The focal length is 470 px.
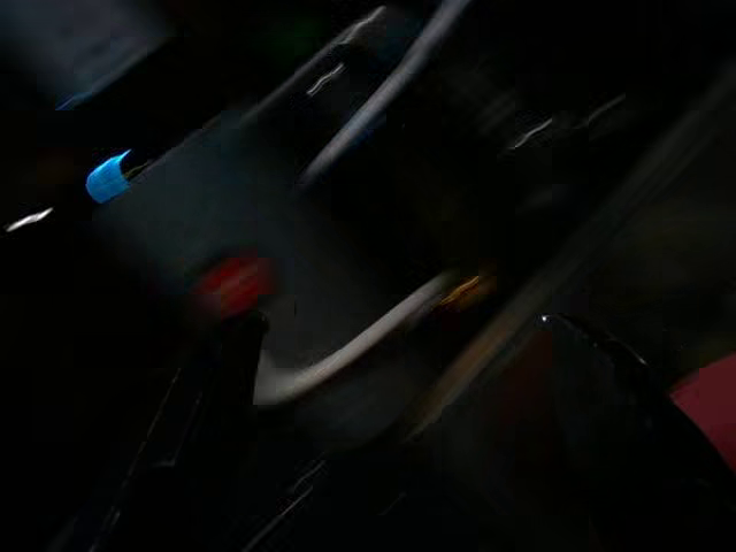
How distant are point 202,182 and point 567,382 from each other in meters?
0.238

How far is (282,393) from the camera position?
310 mm

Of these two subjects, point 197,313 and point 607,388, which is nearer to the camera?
point 607,388

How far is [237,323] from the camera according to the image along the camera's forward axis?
3.80 inches

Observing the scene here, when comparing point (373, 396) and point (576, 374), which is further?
point (373, 396)

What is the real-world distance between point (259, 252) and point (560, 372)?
0.721 feet

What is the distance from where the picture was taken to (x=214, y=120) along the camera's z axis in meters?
0.280

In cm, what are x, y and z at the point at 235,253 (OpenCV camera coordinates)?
(-7.9, -0.9, 28.5)

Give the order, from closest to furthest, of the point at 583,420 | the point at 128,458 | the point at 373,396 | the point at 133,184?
1. the point at 128,458
2. the point at 583,420
3. the point at 133,184
4. the point at 373,396

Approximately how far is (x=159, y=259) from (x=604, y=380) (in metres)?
0.264

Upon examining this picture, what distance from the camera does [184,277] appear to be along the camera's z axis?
0.287m

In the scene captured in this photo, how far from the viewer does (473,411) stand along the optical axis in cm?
35.1

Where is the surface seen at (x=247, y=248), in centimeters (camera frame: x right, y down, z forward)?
(-7.2, -1.2, 28.7)

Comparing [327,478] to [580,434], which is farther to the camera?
[327,478]

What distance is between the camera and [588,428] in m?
0.088

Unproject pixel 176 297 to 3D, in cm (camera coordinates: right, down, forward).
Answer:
(-11.9, 1.8, 29.6)

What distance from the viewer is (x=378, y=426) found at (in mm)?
337

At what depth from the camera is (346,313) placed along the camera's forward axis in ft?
1.031

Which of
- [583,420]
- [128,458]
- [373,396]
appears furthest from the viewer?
[373,396]

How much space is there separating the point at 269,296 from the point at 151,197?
0.089 m

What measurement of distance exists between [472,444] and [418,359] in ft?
0.236

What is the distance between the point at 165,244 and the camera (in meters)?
0.281

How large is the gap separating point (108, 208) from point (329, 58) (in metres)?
0.153
